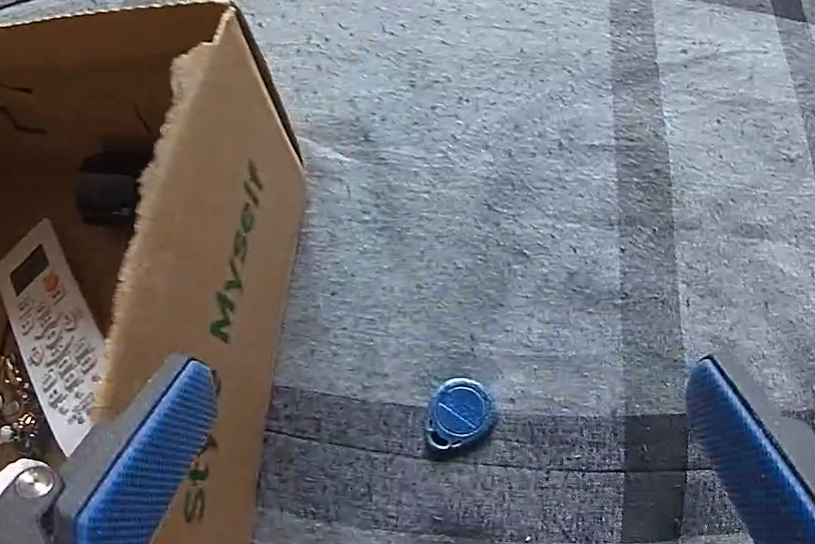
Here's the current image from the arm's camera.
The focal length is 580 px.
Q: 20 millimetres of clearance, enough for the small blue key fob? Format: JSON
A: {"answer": false}
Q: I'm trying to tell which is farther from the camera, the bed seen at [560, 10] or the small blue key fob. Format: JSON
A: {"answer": "bed"}
